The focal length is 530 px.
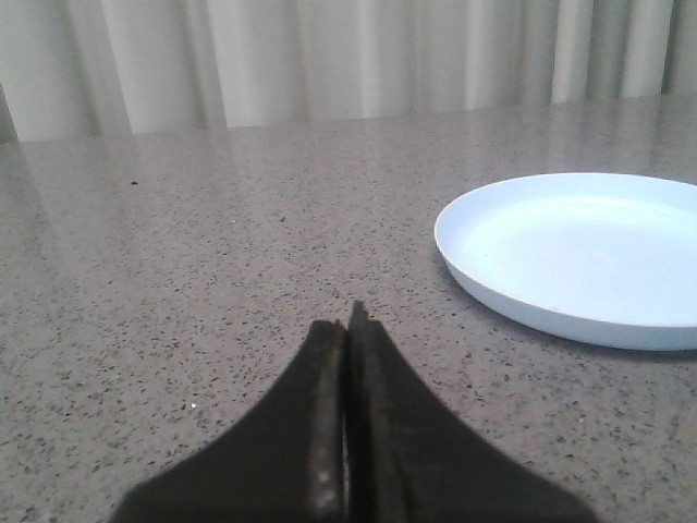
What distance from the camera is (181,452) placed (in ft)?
0.666

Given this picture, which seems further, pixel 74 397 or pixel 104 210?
pixel 104 210

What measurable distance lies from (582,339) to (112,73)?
64.0 centimetres

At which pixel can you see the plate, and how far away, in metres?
(578,255), 0.314 metres

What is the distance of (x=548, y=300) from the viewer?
27.4 centimetres

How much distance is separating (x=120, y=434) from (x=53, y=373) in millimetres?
65

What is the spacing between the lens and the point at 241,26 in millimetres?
645

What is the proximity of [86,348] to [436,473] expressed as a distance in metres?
0.254

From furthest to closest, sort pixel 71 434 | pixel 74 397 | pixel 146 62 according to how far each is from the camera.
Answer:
pixel 146 62 → pixel 74 397 → pixel 71 434

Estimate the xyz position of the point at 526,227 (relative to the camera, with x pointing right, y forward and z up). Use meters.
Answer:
(0.117, 0.354, 0.007)

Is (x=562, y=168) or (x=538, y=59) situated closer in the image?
(x=562, y=168)

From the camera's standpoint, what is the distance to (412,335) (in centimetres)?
25.8

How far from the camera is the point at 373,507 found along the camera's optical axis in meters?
0.077

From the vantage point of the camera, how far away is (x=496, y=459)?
0.069 metres

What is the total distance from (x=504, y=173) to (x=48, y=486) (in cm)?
38.3

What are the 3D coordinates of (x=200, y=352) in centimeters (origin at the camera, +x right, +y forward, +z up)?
(-7.2, 26.0, -5.6)

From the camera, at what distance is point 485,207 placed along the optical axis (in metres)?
0.361

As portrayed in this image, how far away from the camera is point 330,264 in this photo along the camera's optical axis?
1.087ft
